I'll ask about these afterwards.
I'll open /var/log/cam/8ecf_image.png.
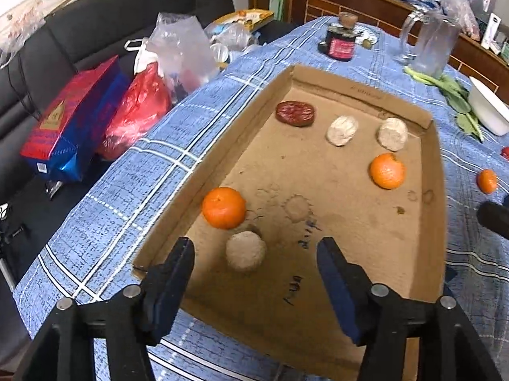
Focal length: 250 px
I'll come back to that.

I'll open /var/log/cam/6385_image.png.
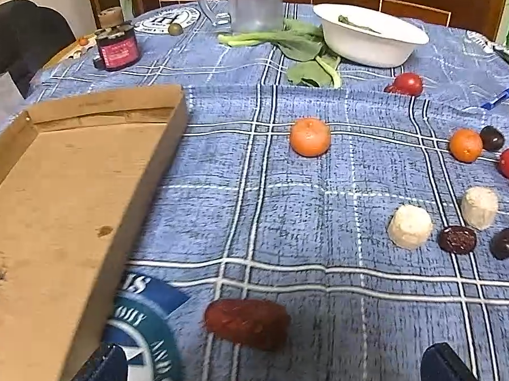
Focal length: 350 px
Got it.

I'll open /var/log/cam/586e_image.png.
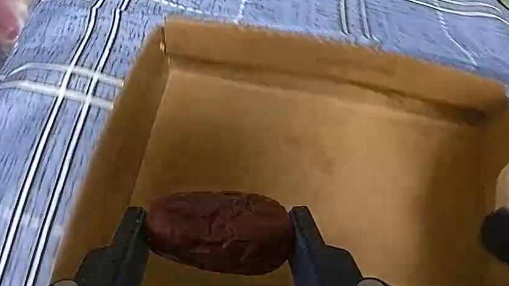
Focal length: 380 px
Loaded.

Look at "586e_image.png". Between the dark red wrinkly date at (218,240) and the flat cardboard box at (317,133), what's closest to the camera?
The dark red wrinkly date
